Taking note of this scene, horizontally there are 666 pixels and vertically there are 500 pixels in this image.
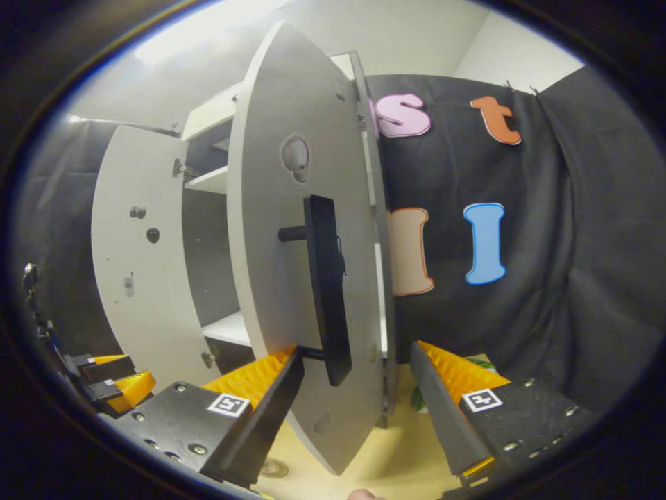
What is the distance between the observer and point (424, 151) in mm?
598

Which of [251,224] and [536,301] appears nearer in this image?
[251,224]

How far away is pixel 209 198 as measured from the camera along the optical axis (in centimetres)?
60.6

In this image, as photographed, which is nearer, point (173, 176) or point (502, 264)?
point (173, 176)

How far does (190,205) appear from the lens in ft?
1.712

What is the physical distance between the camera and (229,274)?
2.217 feet

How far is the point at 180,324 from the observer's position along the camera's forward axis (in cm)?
43.1

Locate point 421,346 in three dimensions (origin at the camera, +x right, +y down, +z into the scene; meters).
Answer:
(0.060, 0.076, 0.131)

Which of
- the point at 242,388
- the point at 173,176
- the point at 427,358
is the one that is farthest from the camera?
the point at 173,176

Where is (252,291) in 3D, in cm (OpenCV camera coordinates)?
(-4.8, 2.7, 12.5)

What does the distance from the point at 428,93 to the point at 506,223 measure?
60.0 centimetres

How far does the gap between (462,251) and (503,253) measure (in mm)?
151

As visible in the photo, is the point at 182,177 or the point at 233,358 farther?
the point at 233,358

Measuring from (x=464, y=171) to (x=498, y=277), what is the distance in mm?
398

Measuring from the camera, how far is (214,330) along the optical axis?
1.647ft

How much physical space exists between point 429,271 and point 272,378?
0.610 meters

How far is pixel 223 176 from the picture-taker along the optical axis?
1.669ft

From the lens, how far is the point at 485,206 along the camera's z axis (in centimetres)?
55.9

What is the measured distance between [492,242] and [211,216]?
0.879 m

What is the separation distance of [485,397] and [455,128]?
81.0 centimetres

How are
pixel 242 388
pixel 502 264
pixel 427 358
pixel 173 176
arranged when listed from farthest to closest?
pixel 502 264 → pixel 173 176 → pixel 427 358 → pixel 242 388

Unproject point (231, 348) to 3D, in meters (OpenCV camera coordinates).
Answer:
(-0.342, 0.362, 0.609)

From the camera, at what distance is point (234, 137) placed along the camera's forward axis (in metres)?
0.120
